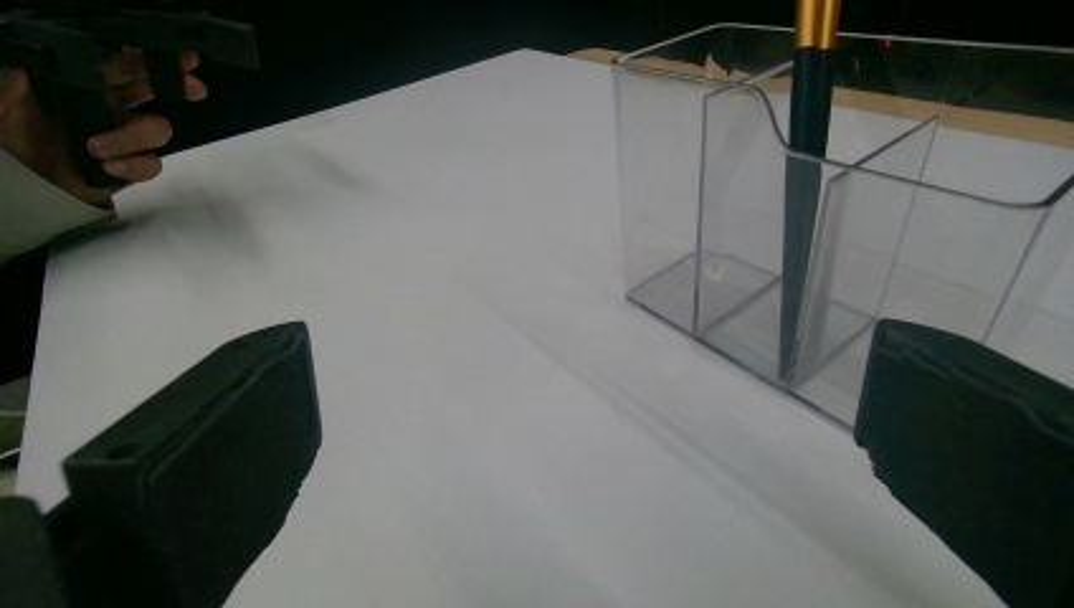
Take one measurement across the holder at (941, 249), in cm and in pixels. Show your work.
True span ≈ 12.8 cm
Edge pixels: (843, 36), (843, 424)
Span in pixels = 424 − 36 = 388 px
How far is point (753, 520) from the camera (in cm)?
15.7
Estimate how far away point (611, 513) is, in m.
0.17
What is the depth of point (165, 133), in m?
0.37
